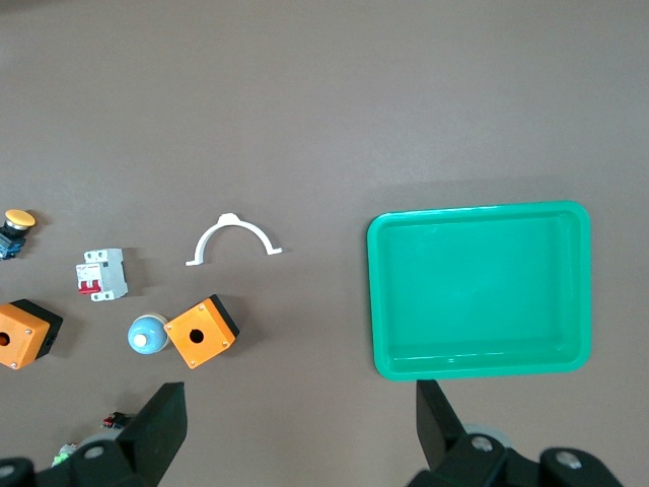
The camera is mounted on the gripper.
Tell me if the green tray would slide into a 6 inches opening without touching the sides. Yes or no? No
Give me the depth of the green tray. Give it in inches. Roughly is fine. Around 24 inches
